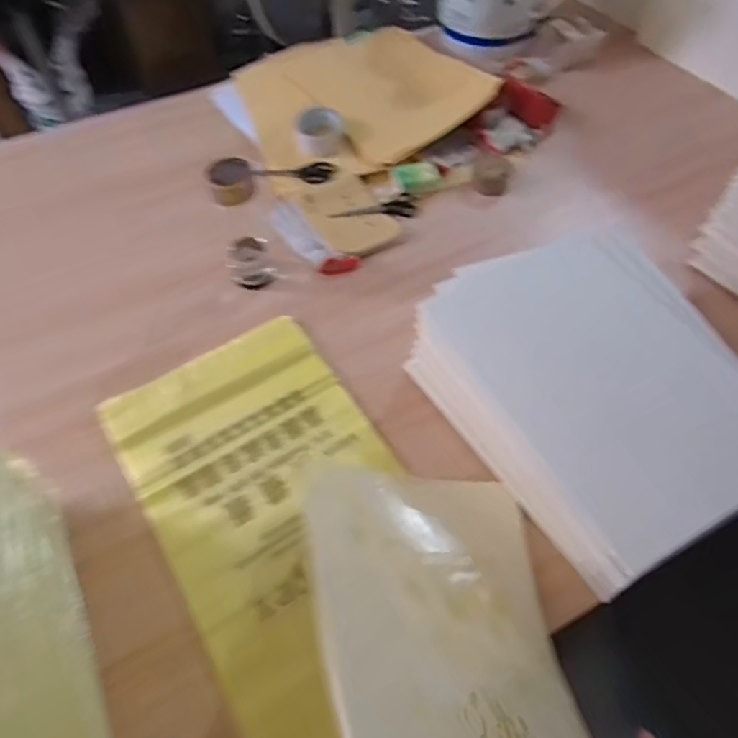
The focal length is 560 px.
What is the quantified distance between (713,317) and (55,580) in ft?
3.21

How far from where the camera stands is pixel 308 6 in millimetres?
1281

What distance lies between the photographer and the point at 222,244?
81.0cm

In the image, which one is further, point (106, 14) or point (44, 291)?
point (106, 14)

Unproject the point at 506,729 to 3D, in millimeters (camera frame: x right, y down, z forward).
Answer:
(95, 249, 385)

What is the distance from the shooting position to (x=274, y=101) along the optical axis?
113.2cm

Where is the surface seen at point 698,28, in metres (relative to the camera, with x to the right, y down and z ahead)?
(0.761, -0.786, 1.287)

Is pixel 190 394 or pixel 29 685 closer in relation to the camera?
pixel 29 685

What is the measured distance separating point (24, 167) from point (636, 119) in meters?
1.07

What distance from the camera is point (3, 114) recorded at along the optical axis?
6.989 ft

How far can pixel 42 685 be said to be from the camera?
0.46 meters

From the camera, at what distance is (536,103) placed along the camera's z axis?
1.06 m

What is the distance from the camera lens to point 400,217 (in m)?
0.95

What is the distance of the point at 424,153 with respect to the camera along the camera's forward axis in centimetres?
102.5

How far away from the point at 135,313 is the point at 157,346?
5.4cm

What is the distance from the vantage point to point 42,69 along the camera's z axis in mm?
1915

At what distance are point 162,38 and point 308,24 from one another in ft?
3.88

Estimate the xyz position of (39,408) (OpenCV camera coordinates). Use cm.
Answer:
(-40.6, 4.9, 68.8)

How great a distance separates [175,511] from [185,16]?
215.0 centimetres

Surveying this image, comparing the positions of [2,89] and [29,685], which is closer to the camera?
[29,685]

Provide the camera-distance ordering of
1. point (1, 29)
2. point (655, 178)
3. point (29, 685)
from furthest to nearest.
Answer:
point (1, 29) > point (655, 178) > point (29, 685)

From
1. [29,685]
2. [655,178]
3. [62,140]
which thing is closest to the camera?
[29,685]

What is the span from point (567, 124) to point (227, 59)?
1725 mm
